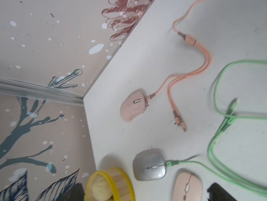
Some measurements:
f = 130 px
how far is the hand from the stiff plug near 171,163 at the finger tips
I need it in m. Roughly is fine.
Approximately 0.24 m.
